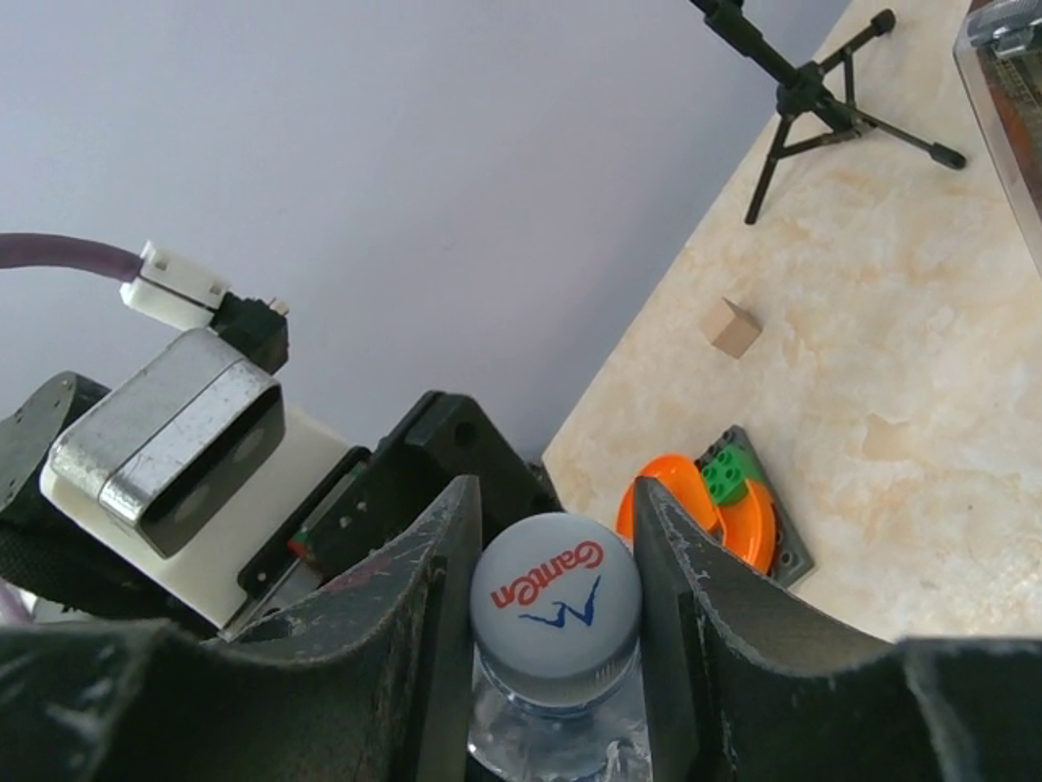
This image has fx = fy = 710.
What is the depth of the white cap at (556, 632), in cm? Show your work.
True span ≈ 3.2 cm
Opposite edges: (556, 514), (556, 704)
Span in pixels = 704 − 514 = 190 px
Distance from the camera = focal length × true span / span in pixels = 710 × 3.2 / 190 = 12.0 cm
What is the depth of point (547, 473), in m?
0.736
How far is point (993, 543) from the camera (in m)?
0.346
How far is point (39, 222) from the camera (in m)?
0.573
